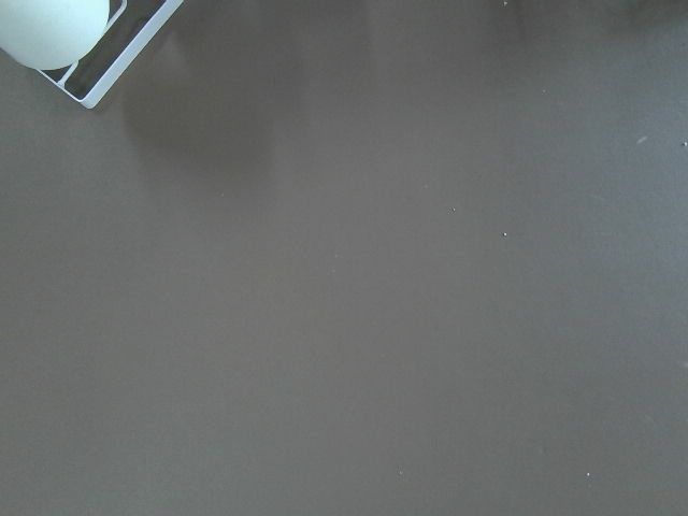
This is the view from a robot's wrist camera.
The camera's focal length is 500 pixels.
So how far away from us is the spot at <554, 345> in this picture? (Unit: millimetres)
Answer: Approximately 361 mm.
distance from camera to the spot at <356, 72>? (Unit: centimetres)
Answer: Approximately 38.3 cm.
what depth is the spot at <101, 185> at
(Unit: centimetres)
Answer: Approximately 38.0 cm.
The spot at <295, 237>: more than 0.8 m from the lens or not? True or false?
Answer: False.
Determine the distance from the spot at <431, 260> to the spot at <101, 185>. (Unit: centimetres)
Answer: Approximately 25.6 cm.
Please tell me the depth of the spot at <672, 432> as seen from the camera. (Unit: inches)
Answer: Approximately 13.9 in.
